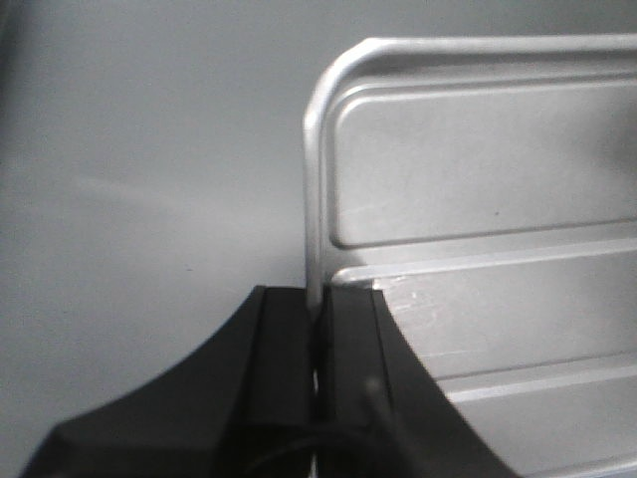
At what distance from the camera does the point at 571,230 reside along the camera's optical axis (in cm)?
14.2

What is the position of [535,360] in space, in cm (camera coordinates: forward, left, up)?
(15.0, -6.9, -4.4)

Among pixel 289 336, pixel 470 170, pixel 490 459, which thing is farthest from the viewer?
pixel 470 170

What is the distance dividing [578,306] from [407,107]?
82 mm

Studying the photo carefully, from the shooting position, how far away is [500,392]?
0.15m

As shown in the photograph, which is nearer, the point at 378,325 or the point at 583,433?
the point at 378,325

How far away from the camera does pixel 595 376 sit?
152 mm

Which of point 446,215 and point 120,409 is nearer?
point 120,409

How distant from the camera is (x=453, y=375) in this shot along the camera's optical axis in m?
0.15

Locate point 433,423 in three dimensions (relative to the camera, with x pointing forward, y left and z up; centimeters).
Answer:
(6.9, -1.7, -2.9)

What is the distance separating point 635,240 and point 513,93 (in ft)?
0.20

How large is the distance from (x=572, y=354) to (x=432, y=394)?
3.87 inches

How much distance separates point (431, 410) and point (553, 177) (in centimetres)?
9.1

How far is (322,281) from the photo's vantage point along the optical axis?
0.378 feet

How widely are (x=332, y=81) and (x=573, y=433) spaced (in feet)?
0.44

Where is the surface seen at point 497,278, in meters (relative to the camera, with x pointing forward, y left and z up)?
(0.142, -0.055, -0.018)

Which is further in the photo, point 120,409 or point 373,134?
point 373,134

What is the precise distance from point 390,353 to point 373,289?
39 millimetres

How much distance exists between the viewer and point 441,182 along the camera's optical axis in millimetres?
132

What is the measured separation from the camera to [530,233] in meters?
0.14

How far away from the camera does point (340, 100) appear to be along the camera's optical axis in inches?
4.54

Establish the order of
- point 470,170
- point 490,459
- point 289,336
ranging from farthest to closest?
point 470,170 > point 289,336 > point 490,459

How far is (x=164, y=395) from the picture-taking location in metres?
0.07
